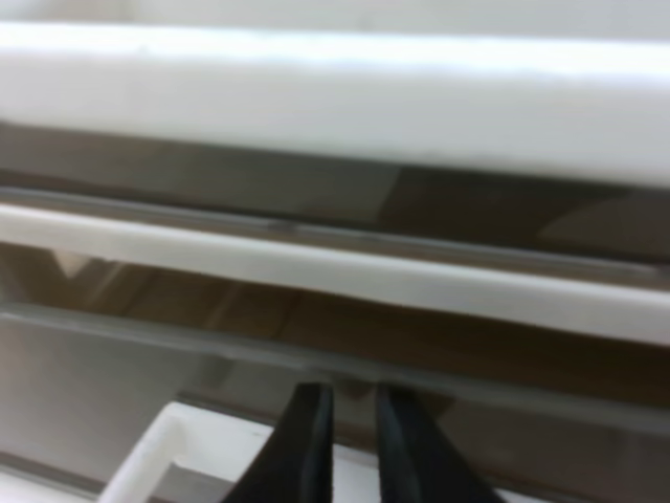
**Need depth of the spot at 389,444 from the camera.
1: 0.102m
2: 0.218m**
1

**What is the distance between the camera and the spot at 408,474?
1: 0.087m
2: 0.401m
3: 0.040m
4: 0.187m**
1

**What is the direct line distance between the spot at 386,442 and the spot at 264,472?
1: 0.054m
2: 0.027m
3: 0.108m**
2

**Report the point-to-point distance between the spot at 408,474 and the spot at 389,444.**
0.016m.

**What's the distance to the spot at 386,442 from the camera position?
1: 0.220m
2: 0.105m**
2

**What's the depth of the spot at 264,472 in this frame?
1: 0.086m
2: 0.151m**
1

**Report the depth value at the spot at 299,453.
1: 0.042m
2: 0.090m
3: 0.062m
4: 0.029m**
2

